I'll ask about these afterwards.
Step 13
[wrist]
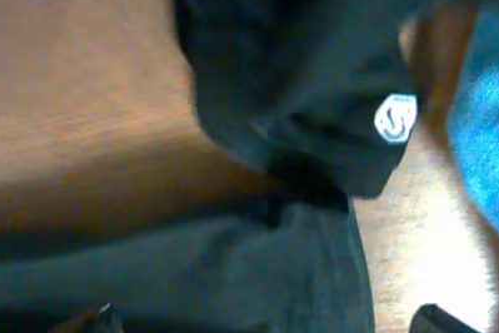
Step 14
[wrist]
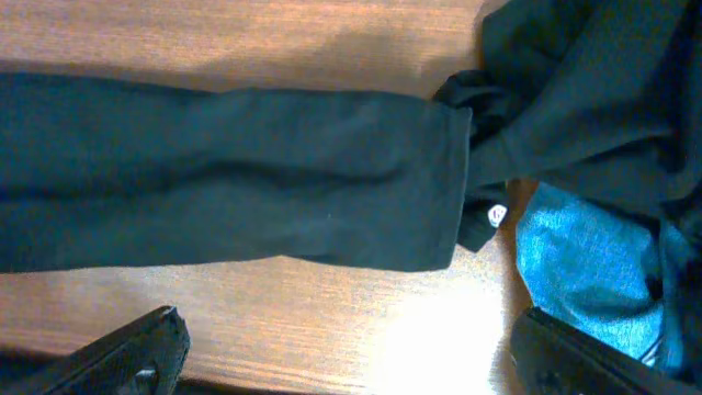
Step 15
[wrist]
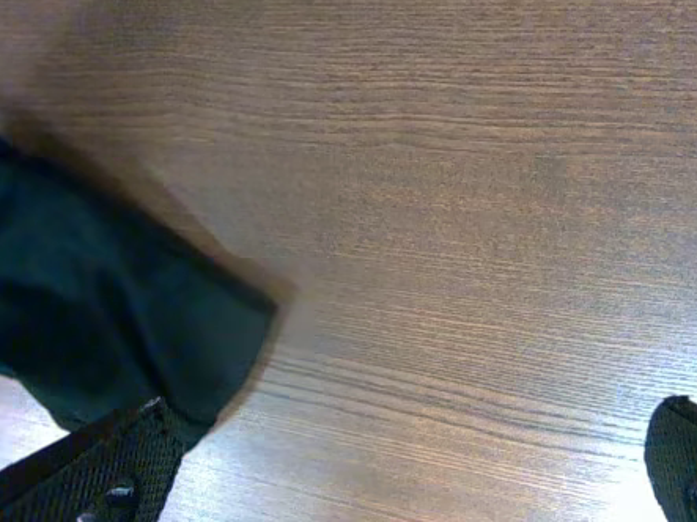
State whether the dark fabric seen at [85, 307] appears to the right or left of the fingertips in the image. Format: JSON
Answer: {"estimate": "left"}
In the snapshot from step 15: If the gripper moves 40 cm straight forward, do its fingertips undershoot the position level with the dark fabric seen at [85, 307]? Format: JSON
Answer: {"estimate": false}
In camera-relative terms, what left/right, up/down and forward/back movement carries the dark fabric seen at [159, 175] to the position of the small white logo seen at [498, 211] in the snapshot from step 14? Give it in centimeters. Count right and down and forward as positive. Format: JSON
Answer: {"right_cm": 26.5, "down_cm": 2.8, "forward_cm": 0.0}
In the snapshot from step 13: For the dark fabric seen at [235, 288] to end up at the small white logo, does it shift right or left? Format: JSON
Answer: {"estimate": "right"}
